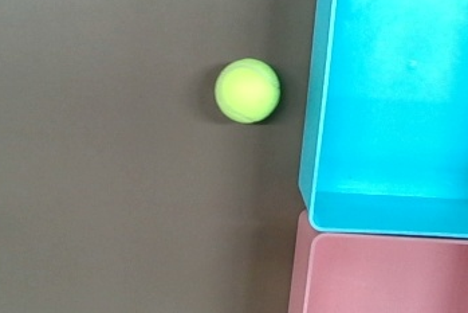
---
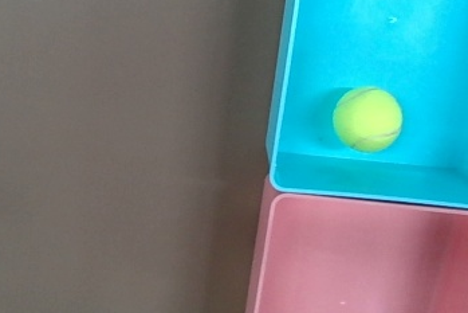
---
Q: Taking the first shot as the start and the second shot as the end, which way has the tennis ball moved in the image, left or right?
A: right
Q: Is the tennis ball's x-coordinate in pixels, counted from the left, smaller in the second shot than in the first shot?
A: no
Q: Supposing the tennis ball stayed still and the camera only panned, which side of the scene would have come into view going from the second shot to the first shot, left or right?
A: right
